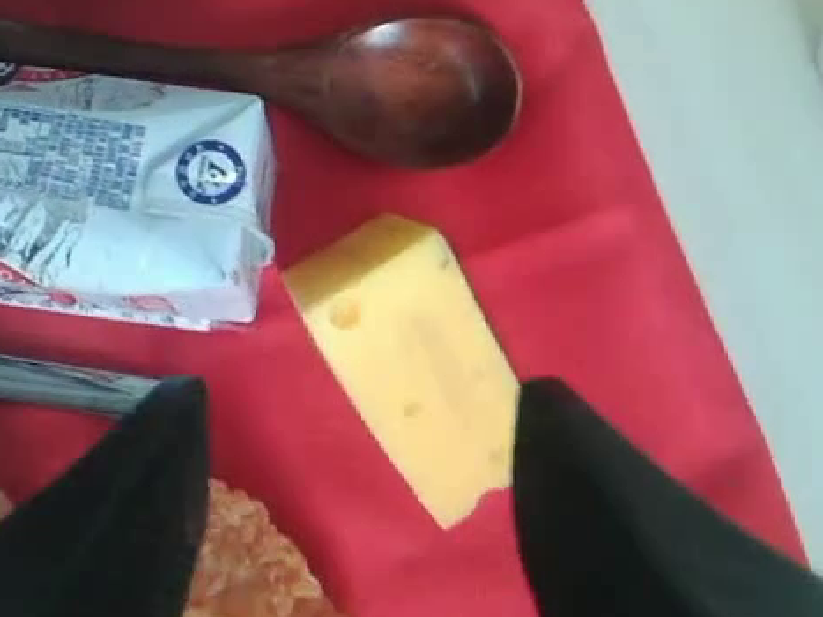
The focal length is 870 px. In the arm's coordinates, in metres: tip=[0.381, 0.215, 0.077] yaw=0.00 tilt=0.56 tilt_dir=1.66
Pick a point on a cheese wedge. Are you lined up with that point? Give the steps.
Cheese wedge: at (406, 356)
Going straight down, the gripper lands at: (376, 419)
Error right in the picture: about 0.006 m
Error up in the picture: about 0.013 m
Picture right, in the arm's axes = (cos(yaw), sin(yaw)) = (cos(0.00), sin(0.00)) = (1.000, 0.000)
Picture up, in the arm's axes = (-sin(yaw), cos(yaw)) = (0.000, 1.000)
Move = error right * picture right + error up * picture up = 0.006 * (1.000, 0.000) + 0.013 * (0.000, 1.000) = (0.006, 0.013) m
New position = tip + move = (0.381, 0.215) + (0.006, 0.013) = (0.387, 0.228) m
Distance to move = sqrt(0.006^2 + 0.013^2) = 0.014 m
Lined up (within 0.02 m)? 0.014 < 0.02, so yes
